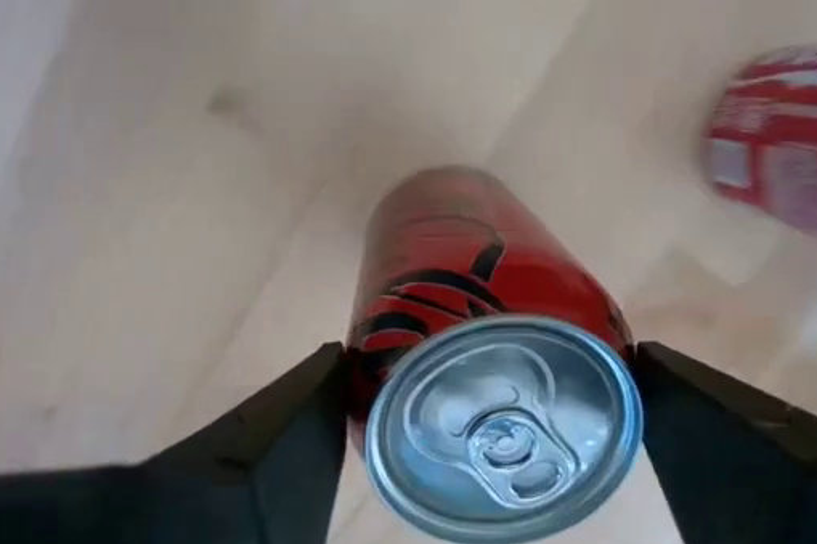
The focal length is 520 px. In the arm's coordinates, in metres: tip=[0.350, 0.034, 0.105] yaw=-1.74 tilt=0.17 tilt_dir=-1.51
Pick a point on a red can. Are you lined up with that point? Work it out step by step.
Red can: at (482, 347)
Going straight down, the gripper lands at: (490, 376)
Gap right in the image ≈ -0.005 m
Gap up in the image ≈ 0.013 m
Image right, in the arm's axes = (cos(yaw), sin(yaw)) = (cos(-1.74), sin(-1.74)) = (-0.168, -0.986)
Image up, in the arm's axes = (-sin(yaw), cos(yaw)) = (0.986, -0.168)
Move = gap right * image right + gap up * image up = -0.005 * (-0.168, -0.986) + 0.013 * (0.986, -0.168) = (0.014, 0.003) m
Target = tip + move = (0.350, 0.034) + (0.014, 0.003) = (0.364, 0.037) m
Length of the move = sqrt(0.014^2 + 0.003^2) = 0.014 m
Lined up (within 0.02 m)? 0.014 < 0.02, so yes
